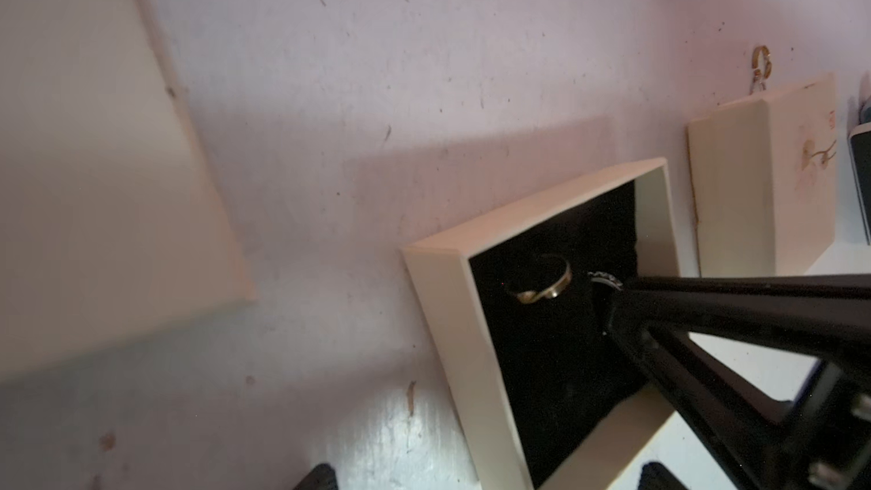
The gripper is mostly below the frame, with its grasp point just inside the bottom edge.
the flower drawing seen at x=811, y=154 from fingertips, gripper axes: Right: 6 inches, up: 2 inches, forward: 5 inches.
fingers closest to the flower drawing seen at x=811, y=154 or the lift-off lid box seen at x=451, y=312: The lift-off lid box.
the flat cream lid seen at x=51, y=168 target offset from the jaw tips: Left: 3 inches, up: 3 inches, back: 0 inches.
